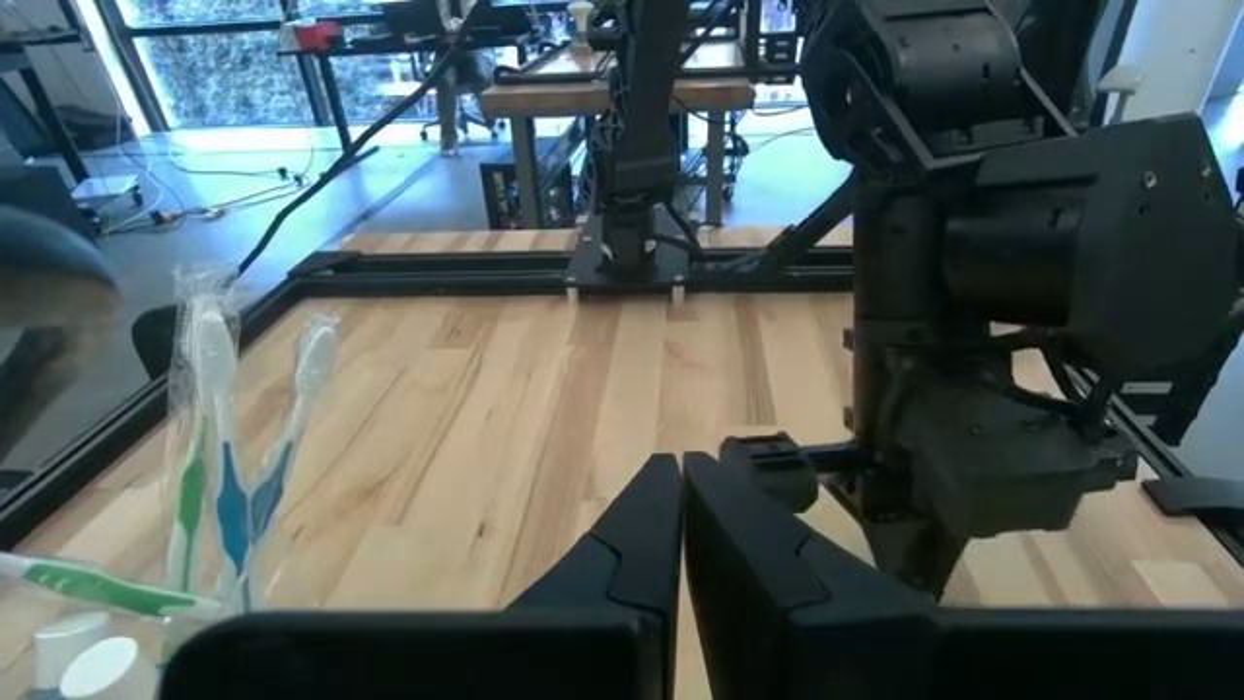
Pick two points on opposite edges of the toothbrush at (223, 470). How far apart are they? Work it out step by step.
Actual size: about 12.5 cm
Opposite edges: (210, 309), (234, 594)
Size in the image = sqrt((234 - 210)^2 + (594 - 309)^2) = 286 px
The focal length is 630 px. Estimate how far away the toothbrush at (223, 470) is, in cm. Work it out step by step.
Distance from the camera = focal length * actual size / size in the image = 630 * 12.5 / 286 = 27.5 cm
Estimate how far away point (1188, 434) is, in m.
0.65
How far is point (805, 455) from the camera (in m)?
0.28
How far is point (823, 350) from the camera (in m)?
0.54
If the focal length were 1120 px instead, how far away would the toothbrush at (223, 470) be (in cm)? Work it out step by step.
Distance from the camera = focal length * actual size / size in the image = 1120 * 12.5 / 286 = 49.0 cm
